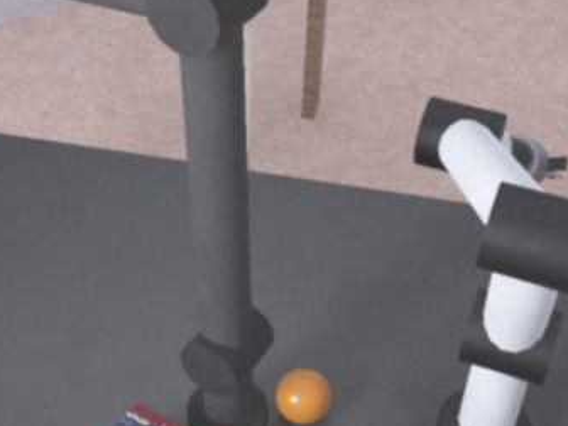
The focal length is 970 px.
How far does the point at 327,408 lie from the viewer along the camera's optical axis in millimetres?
1170

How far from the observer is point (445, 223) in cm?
148.1

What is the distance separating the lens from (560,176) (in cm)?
135.4

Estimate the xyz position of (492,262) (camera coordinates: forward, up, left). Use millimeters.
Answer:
(878, -45, -188)

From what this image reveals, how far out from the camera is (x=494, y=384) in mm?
1065

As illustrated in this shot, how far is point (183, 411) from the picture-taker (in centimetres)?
119.3

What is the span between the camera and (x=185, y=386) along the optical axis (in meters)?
1.223

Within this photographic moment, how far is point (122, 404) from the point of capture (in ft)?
3.928

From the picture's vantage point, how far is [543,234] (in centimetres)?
85.2

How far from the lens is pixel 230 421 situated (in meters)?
1.133
